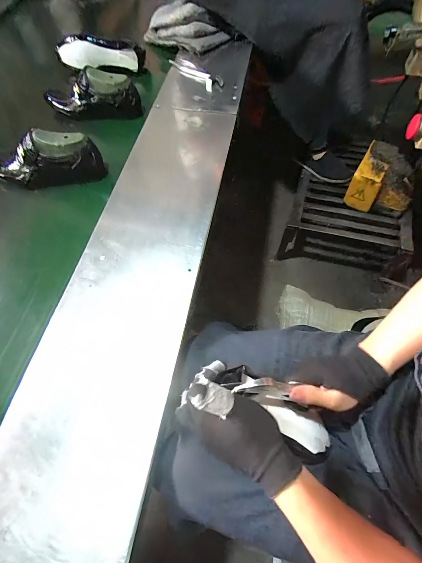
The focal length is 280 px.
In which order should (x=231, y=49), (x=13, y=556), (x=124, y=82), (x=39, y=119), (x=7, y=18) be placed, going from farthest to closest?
(x=39, y=119)
(x=7, y=18)
(x=231, y=49)
(x=124, y=82)
(x=13, y=556)

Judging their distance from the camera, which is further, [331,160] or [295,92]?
[331,160]

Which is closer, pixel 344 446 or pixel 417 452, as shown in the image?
pixel 417 452

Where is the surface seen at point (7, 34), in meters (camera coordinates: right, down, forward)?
(-0.882, -1.069, 1.197)

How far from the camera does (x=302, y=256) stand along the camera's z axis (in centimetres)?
130.3

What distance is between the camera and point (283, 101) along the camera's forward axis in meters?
1.071

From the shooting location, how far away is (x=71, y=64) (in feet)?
2.780

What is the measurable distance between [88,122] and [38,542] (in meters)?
0.898

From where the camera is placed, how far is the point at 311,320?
2.129ft

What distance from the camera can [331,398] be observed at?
1.137 ft

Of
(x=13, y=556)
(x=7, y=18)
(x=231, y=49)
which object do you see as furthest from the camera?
(x=7, y=18)

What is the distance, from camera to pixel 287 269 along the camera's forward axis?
1.301 m

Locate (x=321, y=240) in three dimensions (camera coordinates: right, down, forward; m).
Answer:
(0.519, -0.193, 1.304)

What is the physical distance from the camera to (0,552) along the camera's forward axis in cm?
32.7

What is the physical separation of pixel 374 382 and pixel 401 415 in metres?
0.063

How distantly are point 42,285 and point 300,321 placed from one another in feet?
1.817

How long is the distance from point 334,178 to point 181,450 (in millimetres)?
1222

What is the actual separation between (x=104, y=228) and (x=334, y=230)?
0.908m

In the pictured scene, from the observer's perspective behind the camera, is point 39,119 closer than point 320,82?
No

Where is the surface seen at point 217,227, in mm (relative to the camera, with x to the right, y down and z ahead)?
(33, -275, 1421)

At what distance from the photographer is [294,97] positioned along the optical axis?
1082 millimetres

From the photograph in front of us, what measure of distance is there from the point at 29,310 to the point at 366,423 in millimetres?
590

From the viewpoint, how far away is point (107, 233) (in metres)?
0.529
